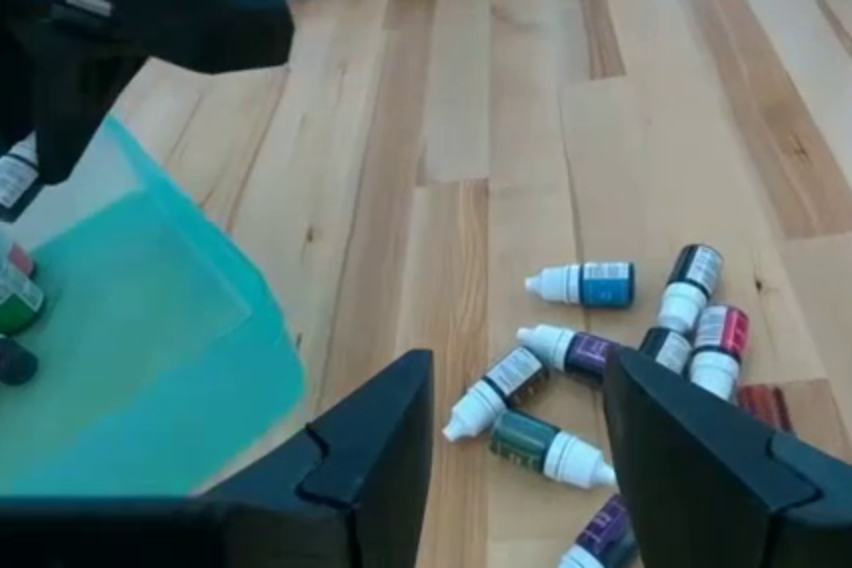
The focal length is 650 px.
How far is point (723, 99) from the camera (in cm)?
37.3
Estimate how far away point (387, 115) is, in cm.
43.1
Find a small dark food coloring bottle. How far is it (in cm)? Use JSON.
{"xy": [515, 379], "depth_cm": 25.8}
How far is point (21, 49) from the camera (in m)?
0.260
